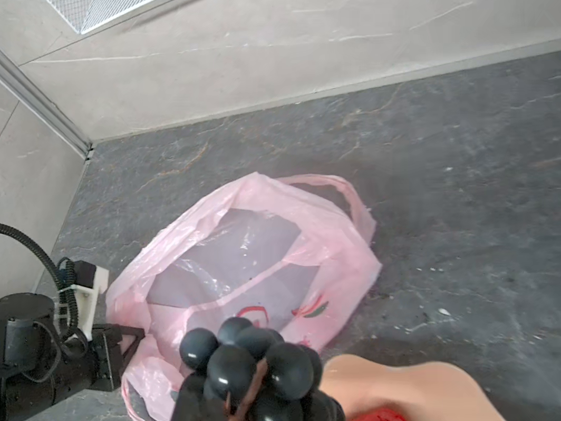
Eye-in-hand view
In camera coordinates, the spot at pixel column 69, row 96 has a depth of 73.6 cm.
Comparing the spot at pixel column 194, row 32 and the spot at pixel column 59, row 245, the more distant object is the spot at pixel column 59, row 245.
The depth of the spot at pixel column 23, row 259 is 69.8 cm.
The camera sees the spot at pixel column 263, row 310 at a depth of 49.6 cm.
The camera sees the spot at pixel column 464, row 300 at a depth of 44.2 cm.
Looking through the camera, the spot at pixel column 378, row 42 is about 59.4 cm away.
